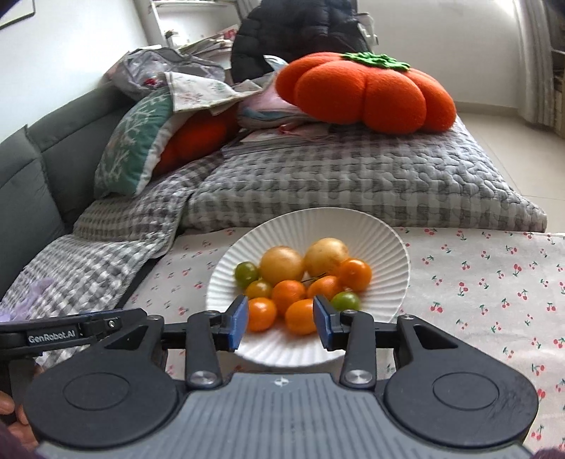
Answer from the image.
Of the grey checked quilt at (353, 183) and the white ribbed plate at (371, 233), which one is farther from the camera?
the grey checked quilt
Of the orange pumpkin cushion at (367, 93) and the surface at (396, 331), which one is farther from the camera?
the orange pumpkin cushion at (367, 93)
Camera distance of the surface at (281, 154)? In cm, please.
45.0 cm
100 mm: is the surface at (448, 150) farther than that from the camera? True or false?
true
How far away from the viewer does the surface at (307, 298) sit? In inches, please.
9.8 in
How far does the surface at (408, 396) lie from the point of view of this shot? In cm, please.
4.6 cm
